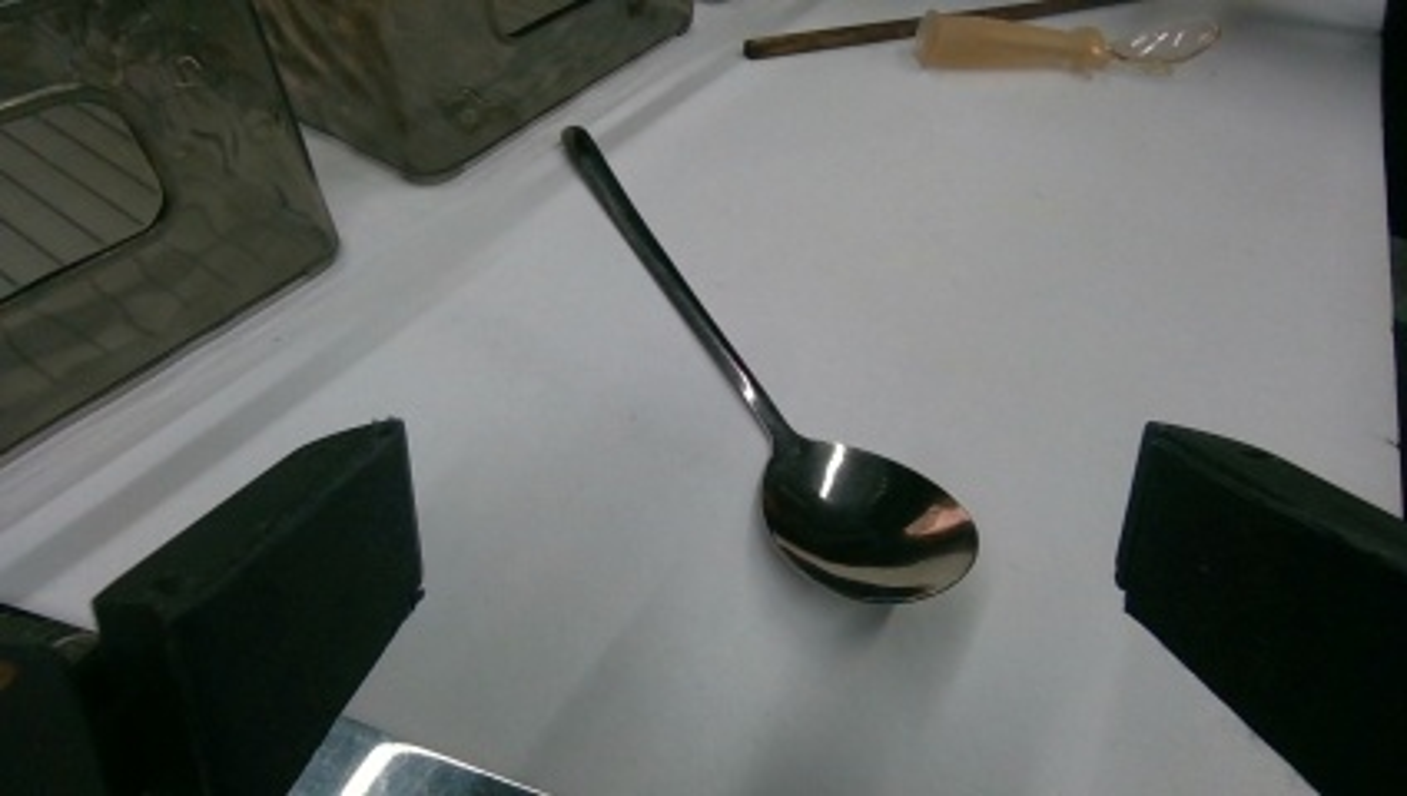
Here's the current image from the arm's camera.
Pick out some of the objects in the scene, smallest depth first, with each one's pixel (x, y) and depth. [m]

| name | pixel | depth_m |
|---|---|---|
| metal spoon | [871, 529] | 0.142 |
| transparent gray plastic bin | [157, 184] | 0.145 |
| transparent gray plastic bin | [419, 87] | 0.196 |
| beige plastic tool | [944, 41] | 0.285 |

